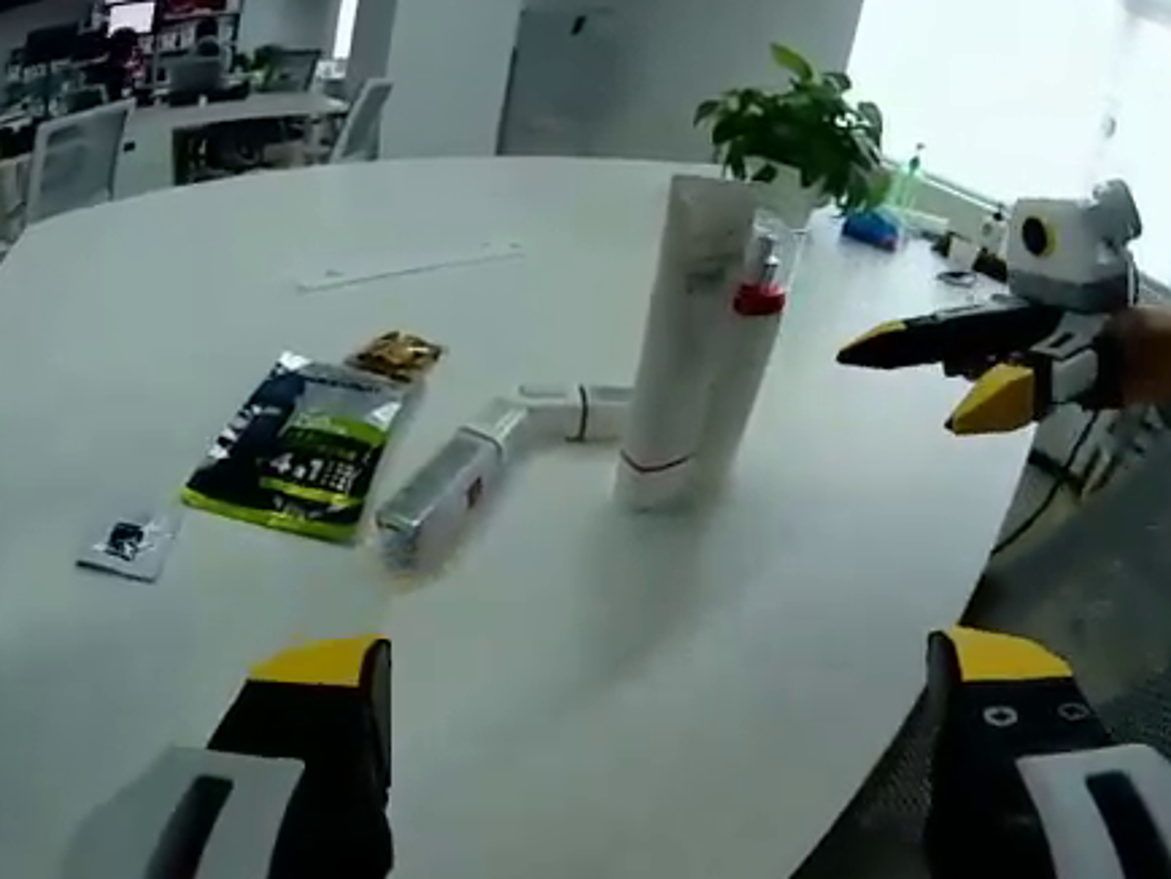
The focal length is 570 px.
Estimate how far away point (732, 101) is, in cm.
104.2
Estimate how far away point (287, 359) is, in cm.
36.0
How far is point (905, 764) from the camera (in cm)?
21.0
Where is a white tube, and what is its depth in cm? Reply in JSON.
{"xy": [708, 225], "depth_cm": 24.6}
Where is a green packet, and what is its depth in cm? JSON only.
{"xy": [292, 462], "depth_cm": 28.0}
